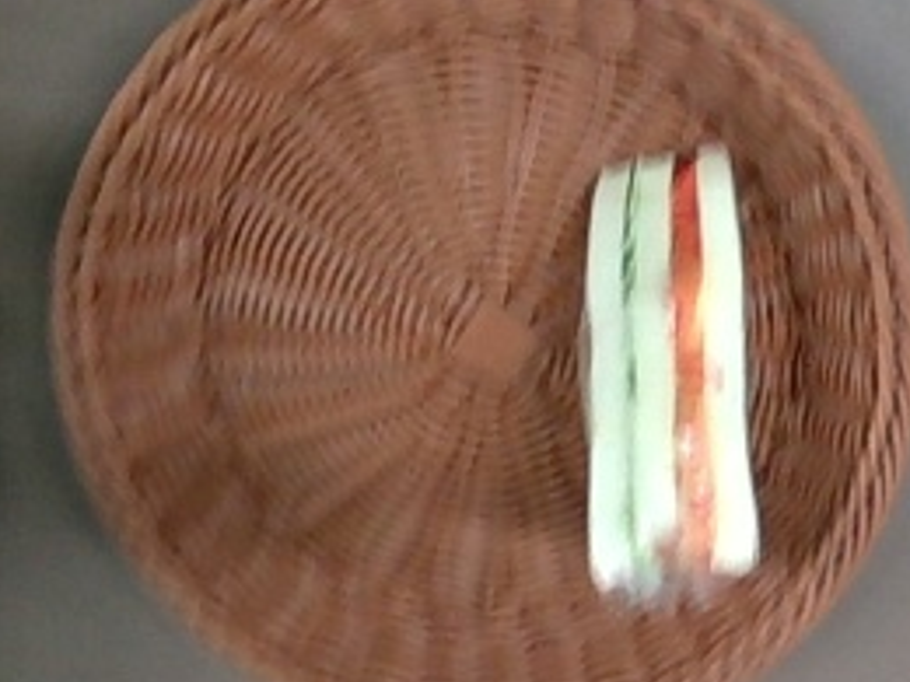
Going straight from the basket seen at (327, 323) to the sandwich seen at (673, 375) covers 6 inches.
For the sandwich, the width is 2 inches.
The camera is separated from the sandwich by 16 inches.
